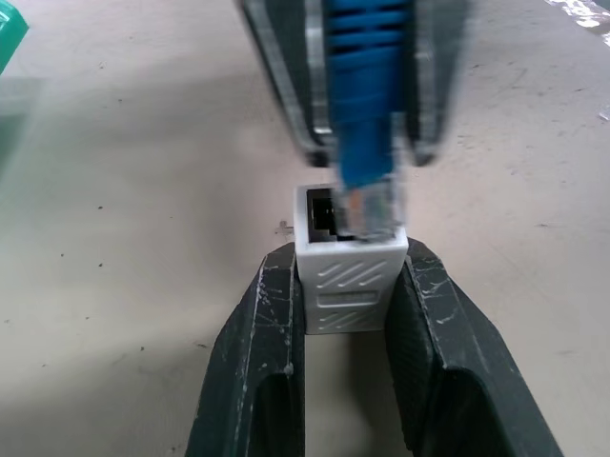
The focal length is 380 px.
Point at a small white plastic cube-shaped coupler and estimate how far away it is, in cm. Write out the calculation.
Location: (348, 276)
Edges: (296, 259), (404, 259)
Span in pixels = 404 - 296 = 108 px
Physical span ~ 2.1 cm
Distance from the camera = focal length * physical span / span in pixels = 380 * 2.1 / 108 = 7.4 cm
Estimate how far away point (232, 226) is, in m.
0.110
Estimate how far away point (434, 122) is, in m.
0.057
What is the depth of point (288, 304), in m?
0.067
